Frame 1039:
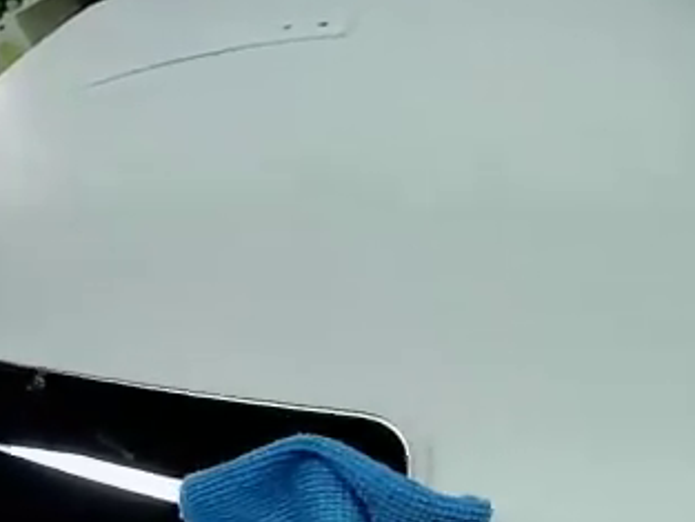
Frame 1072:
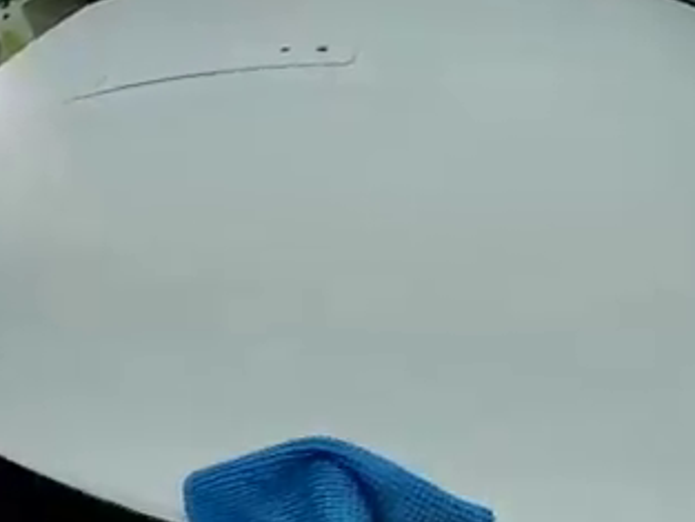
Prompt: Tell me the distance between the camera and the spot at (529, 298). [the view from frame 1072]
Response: 180 mm

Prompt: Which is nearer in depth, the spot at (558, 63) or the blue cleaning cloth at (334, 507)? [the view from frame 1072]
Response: the blue cleaning cloth at (334, 507)

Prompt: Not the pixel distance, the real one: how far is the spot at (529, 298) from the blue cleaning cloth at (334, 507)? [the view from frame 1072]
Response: 121 mm

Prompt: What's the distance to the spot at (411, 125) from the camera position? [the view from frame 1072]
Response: 271 mm

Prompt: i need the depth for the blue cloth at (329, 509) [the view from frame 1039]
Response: 97 mm

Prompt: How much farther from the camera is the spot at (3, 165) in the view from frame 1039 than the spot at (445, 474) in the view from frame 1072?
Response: 205 mm

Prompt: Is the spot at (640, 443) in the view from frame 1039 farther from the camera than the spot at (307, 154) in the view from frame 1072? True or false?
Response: false

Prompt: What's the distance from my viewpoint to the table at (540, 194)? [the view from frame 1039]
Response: 211 mm

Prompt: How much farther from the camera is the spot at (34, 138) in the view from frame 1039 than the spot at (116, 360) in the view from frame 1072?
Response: 184 mm

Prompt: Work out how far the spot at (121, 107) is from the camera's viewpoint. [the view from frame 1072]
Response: 338 mm

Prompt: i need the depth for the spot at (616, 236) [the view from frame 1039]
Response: 190 mm

